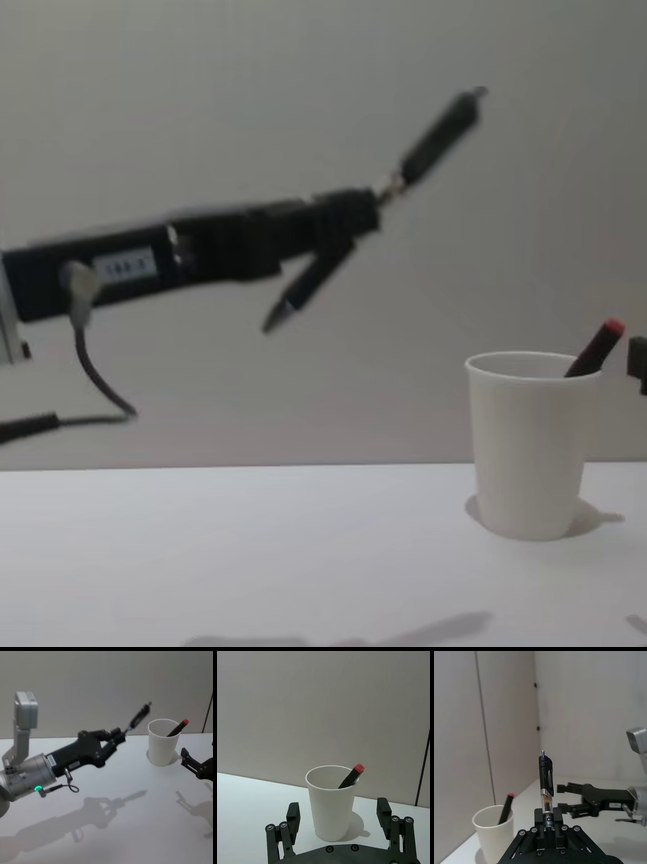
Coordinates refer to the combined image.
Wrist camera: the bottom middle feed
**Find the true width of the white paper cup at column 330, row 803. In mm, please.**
Close to 66 millimeters.

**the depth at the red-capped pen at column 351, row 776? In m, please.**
Close to 0.272 meters.

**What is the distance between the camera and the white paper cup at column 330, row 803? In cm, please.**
I'd say 27.4 centimeters.

